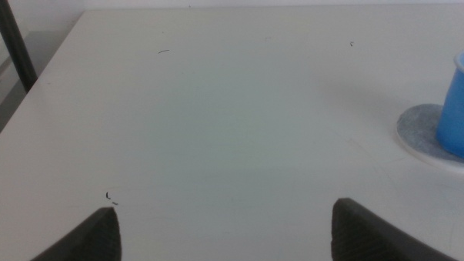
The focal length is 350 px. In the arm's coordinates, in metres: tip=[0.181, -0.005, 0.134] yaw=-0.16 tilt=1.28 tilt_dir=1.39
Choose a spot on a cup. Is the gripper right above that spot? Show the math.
Cup: pixel (452, 108)
Spot straight below the gripper: below the picture
Offset right in the picture: about 0.189 m
Offset up in the picture: about 0.158 m
Picture right, in the arm's axes = (cos(yaw), sin(yaw)) = (cos(-0.16), sin(-0.16)) = (0.987, -0.159)
Picture up, in the arm's axes = (-sin(yaw), cos(yaw)) = (0.159, 0.987)
Move = offset right * picture right + offset up * picture up = 0.189 * (0.987, -0.159) + 0.158 * (0.159, 0.987) = (0.212, 0.126) m
Target = tip + move = (0.181, -0.005) + (0.212, 0.126) = (0.393, 0.121) m
Distance to move = sqrt(0.212^2 + 0.126^2) = 0.247 m
Lined up (within 0.02 m)? 0.247 >= 0.02, so no
